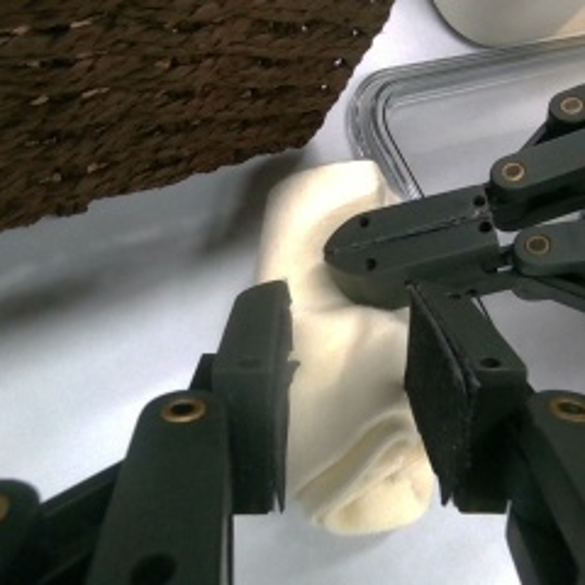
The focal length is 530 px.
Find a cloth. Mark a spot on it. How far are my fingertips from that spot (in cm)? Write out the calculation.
Where the fingertips would meet: at (343, 327), depth ~ 11.4 cm
Cloth: at (359, 474), depth ~ 10.3 cm
Ahead = object depth - fingertip depth = 10.3 - 11.4 = -1.1 cm
Right of the fingertips ~ 0.2 cm
Down from the fingertips ~ 2.8 cm
Straight-line distance = sqrt(ahead**2 + right**2 + down**2) = sqrt((-1.1)**2 + 0.2**2 + 2.8**2) = 3.0 cm
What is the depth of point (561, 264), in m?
0.11
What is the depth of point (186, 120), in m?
0.14
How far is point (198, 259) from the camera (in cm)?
15.7
